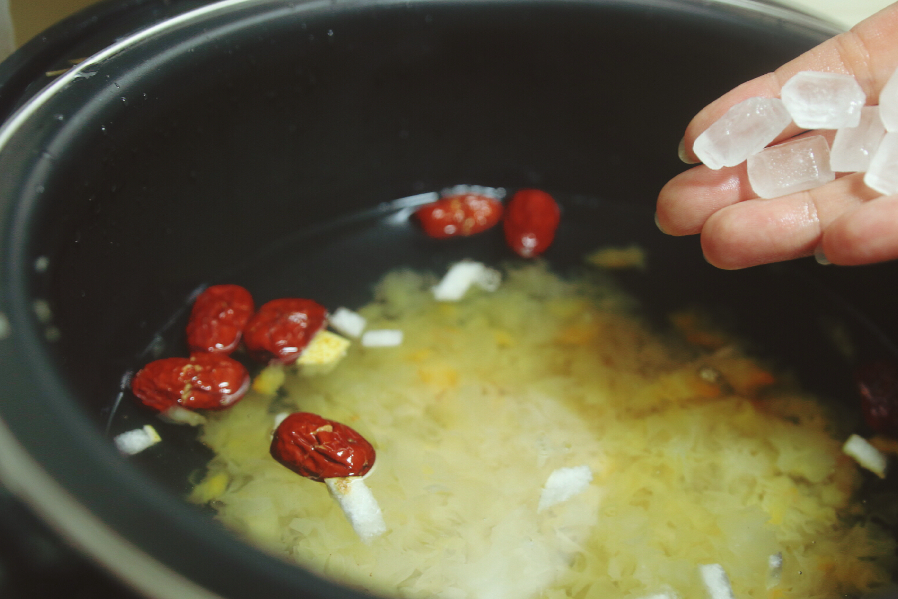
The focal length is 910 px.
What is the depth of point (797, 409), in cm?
24.0
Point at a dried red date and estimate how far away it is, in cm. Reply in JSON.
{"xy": [191, 382], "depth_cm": 22.4}
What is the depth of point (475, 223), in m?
0.280
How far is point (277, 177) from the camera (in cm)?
25.8
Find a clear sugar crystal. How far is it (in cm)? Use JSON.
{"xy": [742, 132], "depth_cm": 20.4}
